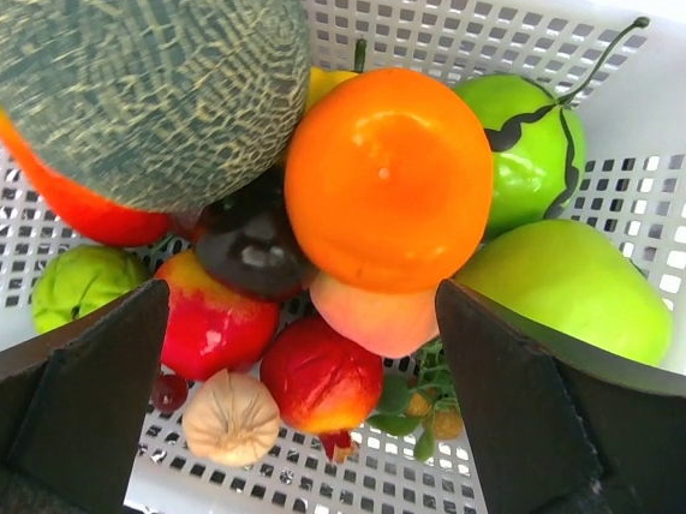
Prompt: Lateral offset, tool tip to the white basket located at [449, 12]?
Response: right: 6.6cm

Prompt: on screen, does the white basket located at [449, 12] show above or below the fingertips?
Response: above

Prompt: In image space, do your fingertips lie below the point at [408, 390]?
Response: no

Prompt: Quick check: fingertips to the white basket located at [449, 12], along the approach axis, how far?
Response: 12.5cm

